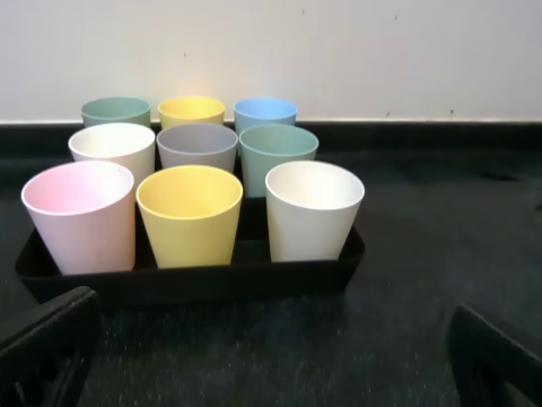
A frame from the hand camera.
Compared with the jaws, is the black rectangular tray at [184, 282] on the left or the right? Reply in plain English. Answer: In the photo, the black rectangular tray at [184, 282] is found to the left of the gripper.
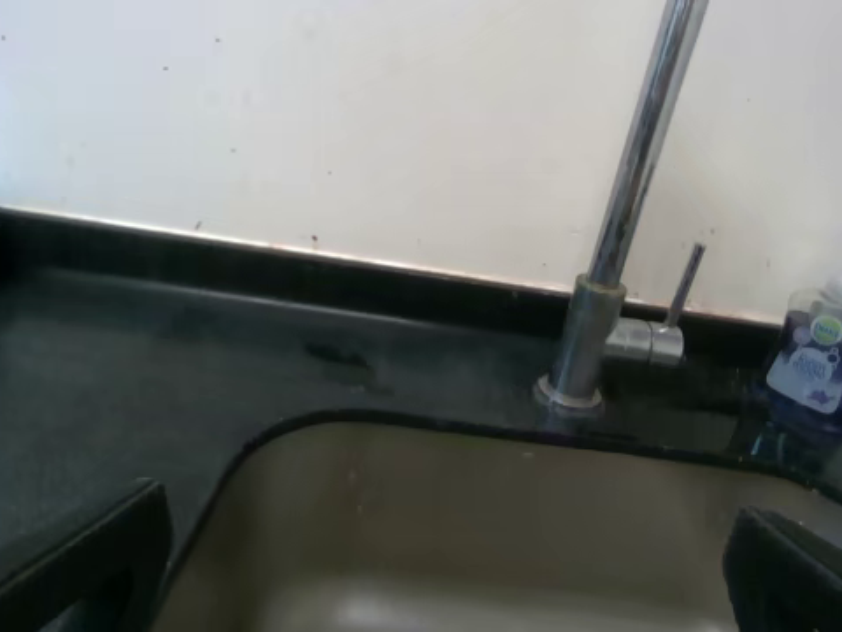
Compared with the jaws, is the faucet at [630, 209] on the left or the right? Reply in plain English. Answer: In the photo, the faucet at [630, 209] is found to the right of the gripper.
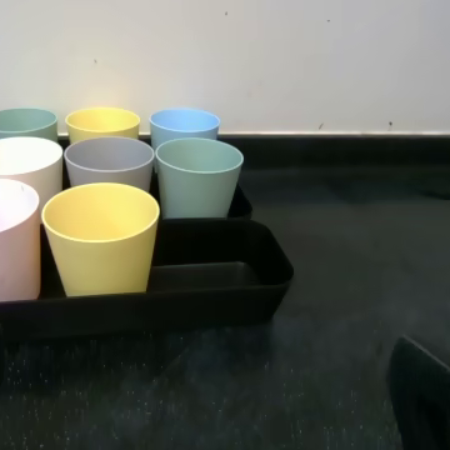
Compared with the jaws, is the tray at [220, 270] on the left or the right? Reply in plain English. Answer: In the photo, the tray at [220, 270] is found to the right of the gripper.
